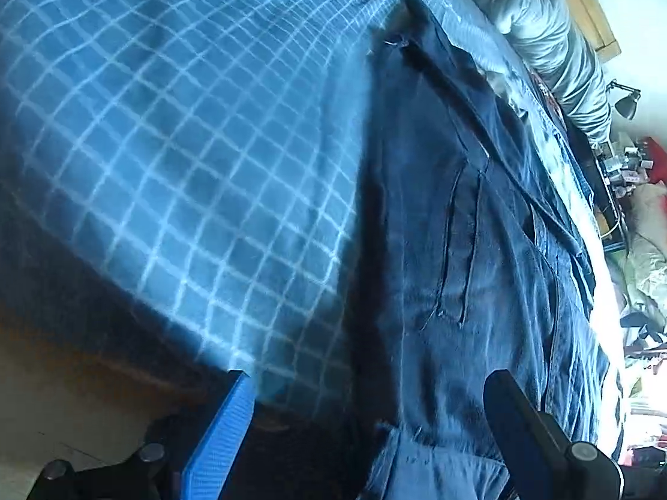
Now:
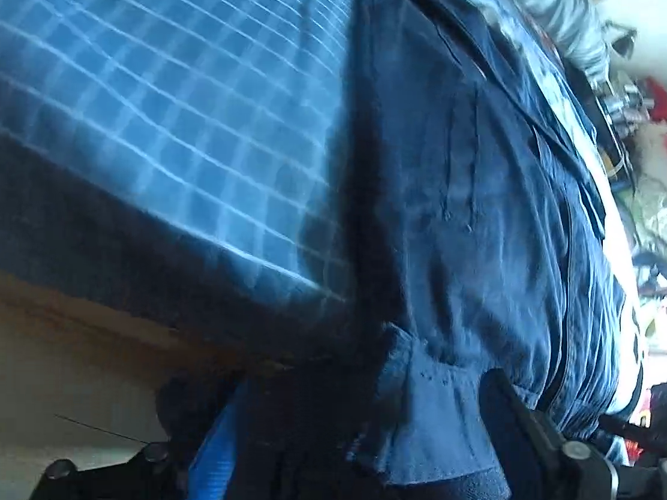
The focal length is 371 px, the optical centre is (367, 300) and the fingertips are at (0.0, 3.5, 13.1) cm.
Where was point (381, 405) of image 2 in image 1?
[371, 489]
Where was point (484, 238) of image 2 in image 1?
[473, 331]
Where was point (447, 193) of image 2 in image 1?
[442, 292]
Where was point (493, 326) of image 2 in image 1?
[475, 411]
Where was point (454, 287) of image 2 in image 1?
[442, 379]
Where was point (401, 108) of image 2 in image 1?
[407, 211]
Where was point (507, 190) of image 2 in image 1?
[499, 281]
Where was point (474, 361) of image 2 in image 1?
[454, 441]
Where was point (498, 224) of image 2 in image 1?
[488, 316]
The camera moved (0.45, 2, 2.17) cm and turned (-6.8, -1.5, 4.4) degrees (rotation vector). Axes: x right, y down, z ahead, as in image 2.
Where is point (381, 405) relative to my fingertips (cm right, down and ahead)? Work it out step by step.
Match in image 1: (371, 489)
Lens distortion: too large to triangulate
Depth ≈ 10.7 cm
Right of the camera = (x - centre x) · depth / focal length = (381 - 367) · 10.7 / 371 = 0.4 cm
Down from the camera = (y - centre y) · depth / focal length = (405 - 300) · 10.7 / 371 = 3.0 cm
From the fingertips = (right, down, depth) - fingertips = (0.4, 3.0, 10.7) - (0.0, 3.5, 13.1) = (0.4, -0.5, -2.4) cm
Is that point where the fingertips would close? yes
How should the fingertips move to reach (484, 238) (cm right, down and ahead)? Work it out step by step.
Match in image 1: (473, 331)
Lens distortion: too large to triangulate
Depth ≈ 17.1 cm
Right of the camera ≈ 5.6 cm
Down from the camera ≈ -3.0 cm
From the fingertips = (right, down, depth) - fingertips = (5.6, -3.0, 17.1) - (0.0, 3.5, 13.1) = (5.6, -6.5, 4.0) cm
Is that point where the fingertips would close? no
